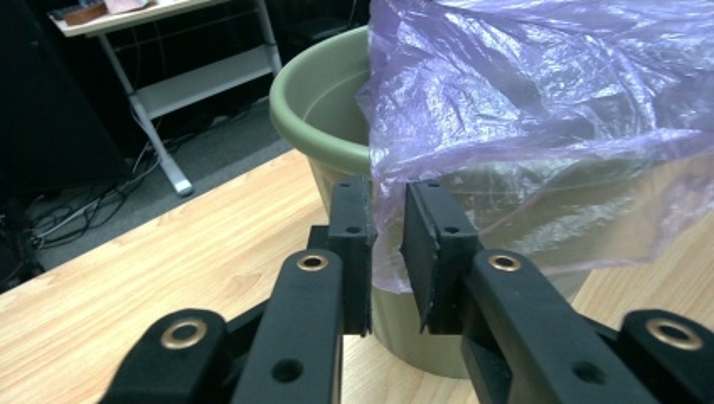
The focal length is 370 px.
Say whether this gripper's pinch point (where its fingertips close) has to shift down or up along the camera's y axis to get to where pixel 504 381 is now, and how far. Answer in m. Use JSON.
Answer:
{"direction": "down", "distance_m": 0.025}

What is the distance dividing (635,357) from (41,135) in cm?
189.6

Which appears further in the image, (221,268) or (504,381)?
(221,268)

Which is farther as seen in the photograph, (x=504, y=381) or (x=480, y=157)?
(x=480, y=157)

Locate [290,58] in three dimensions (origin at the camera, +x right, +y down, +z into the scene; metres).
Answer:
(-0.384, -0.834, 2.106)

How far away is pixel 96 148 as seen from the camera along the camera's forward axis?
147.6 centimetres

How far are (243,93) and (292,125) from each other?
2.244 m

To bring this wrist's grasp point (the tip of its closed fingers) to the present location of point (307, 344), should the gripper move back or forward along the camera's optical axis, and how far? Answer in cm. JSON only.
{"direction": "back", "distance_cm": 6.1}

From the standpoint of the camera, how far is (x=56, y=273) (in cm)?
39.9

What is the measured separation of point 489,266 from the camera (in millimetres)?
70

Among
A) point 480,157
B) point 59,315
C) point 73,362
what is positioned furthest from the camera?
point 59,315

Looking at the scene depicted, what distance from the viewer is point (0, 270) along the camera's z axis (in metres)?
1.181

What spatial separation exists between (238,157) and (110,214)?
615 mm

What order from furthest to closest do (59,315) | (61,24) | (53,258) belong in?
(53,258) → (61,24) → (59,315)

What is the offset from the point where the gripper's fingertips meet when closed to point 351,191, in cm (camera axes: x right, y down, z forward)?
(-1.1, -1.0, -1.5)

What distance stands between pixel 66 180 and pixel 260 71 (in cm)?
106.0

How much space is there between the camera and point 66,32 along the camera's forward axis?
3.696 feet

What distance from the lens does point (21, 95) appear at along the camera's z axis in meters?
1.309

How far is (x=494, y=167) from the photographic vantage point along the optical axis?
0.102m

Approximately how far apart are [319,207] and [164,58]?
5.893 feet

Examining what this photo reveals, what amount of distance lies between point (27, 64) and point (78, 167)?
17.19 inches

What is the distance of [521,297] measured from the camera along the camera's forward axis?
0.202 feet

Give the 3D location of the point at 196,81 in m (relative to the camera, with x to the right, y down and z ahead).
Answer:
(-0.808, -0.607, 1.827)

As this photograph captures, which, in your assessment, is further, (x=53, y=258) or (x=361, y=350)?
(x=53, y=258)

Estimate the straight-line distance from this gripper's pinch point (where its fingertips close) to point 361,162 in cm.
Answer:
3.0

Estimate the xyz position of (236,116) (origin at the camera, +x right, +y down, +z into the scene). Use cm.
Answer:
(-73.0, -51.8, 221.1)

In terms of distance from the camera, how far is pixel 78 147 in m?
1.466
